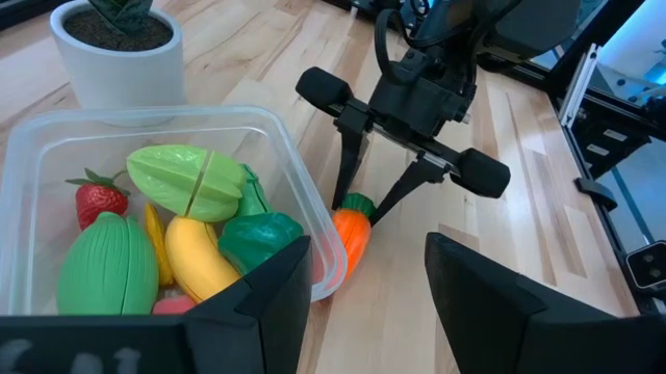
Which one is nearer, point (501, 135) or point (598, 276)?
point (598, 276)

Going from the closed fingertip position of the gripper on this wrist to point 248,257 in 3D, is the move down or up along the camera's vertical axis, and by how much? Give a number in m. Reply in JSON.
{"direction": "down", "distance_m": 0.021}

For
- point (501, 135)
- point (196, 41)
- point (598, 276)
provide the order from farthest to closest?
point (501, 135)
point (196, 41)
point (598, 276)

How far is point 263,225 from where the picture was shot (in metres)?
0.21

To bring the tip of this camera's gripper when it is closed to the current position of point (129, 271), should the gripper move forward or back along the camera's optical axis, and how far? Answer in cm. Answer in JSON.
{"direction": "forward", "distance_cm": 7.8}

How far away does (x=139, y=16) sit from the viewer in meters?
0.27

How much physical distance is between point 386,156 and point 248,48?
9.58 inches

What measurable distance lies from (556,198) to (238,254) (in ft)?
1.37

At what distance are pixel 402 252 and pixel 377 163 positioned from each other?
0.374 feet

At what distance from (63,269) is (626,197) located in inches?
110.62

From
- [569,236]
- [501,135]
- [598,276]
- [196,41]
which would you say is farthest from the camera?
[501,135]

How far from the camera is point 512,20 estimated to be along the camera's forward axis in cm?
19.6

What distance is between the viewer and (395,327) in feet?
0.85

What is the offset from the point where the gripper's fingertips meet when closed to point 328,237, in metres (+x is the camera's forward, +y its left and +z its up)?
(0.107, 0.015, -0.011)

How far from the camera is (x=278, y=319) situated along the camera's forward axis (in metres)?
0.07

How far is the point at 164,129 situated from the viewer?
246 millimetres

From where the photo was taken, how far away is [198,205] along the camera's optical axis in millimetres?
228

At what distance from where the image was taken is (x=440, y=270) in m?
0.09

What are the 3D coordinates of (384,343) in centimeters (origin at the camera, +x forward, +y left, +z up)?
(25.0, -3.6, -11.4)

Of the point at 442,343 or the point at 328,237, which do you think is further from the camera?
the point at 442,343

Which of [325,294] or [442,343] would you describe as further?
[442,343]

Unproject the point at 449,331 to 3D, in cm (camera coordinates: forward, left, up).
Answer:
(8.9, -3.0, -3.8)

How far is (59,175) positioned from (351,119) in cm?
20.8

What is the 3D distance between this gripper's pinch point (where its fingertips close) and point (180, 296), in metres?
0.15

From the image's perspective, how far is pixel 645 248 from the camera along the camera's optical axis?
1.210 ft

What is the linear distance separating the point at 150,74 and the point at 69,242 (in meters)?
0.15

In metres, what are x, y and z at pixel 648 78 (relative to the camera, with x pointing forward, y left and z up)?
(3.273, -3.061, 1.098)
